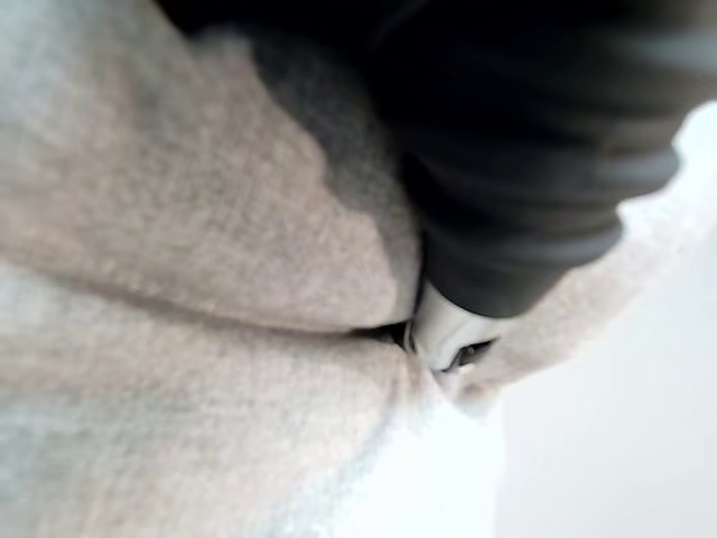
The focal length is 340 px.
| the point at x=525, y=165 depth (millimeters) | 57 |
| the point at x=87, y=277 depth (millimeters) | 68 |
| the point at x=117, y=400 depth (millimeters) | 70 |
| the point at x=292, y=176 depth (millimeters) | 68 |
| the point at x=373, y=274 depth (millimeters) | 80 |
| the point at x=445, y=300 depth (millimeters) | 82 |
